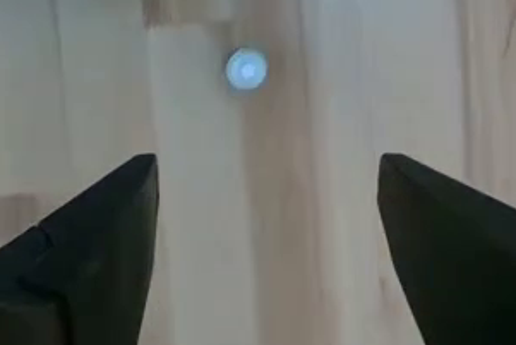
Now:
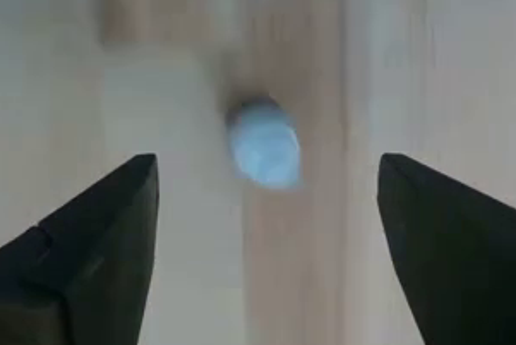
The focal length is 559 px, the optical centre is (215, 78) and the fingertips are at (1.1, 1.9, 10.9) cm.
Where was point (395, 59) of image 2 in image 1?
[337, 29]
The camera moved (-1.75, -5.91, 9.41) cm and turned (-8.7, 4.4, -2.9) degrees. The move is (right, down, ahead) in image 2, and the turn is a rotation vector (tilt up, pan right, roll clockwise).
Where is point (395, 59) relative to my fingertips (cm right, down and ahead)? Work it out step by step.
In image 1: (337, 29)
Lens distortion: small
With the camera's turn undone = (337, 29) rotated by (8.7, -4.4, 2.9) degrees = (300, -52)
Parallax in y = -52 - 59 = -111 px
Pixels from centre = -52 - 78 = -130 px
Depth = (focal length * move down - pixels from centre * move ahead) / parallax = (559 * (-5.91) - (-130) * 9.41) / (-111) = (-3303.69 - (-1223.3)) / (-111) = -2080.39 / (-111) = 18.7 cm
Right of the camera = (x - centre x) * depth / focal length = (395 - 215) * 18.7 / 559 = 6.0 cm
Down from the camera = (y - centre y) * depth / focal length = (59 - 78) * 18.7 / 559 = -0.6 cm
Offset = (right, down, depth) - fingertips = (6.0, -0.6, 18.7) - (1.1, 1.9, 10.9) = (4.9, -2.5, 7.8) cm
Is that point where the fingertips would close? no
